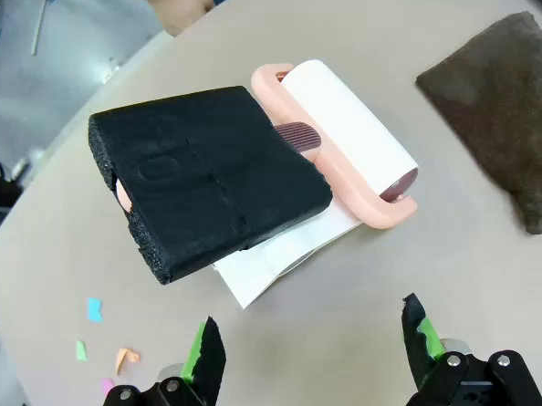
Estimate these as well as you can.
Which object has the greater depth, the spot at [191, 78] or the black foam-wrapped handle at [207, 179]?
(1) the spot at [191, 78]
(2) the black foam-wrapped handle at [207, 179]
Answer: 1
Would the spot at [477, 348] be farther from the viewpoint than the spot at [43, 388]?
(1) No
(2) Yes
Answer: 1
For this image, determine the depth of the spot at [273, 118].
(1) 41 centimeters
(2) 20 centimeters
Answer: 2
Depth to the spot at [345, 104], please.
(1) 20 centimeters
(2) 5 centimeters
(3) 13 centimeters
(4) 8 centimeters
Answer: 1
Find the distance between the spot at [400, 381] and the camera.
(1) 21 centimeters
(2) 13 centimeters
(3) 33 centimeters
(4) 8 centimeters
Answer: 1
